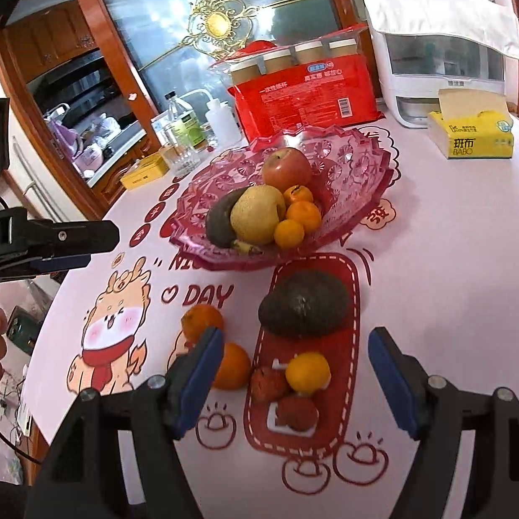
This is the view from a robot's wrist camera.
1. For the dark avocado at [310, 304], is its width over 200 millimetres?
nope
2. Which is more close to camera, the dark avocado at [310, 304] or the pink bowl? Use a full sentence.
Of the two, the dark avocado at [310, 304] and the pink bowl, the one nearest the camera is the dark avocado.
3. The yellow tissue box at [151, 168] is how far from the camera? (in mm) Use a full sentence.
The distance between the lens and the yellow tissue box at [151, 168] is 595 millimetres.
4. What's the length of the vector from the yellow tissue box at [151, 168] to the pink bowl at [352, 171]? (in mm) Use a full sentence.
The real-world distance between the yellow tissue box at [151, 168] and the pink bowl at [352, 171] is approximately 570 millimetres.
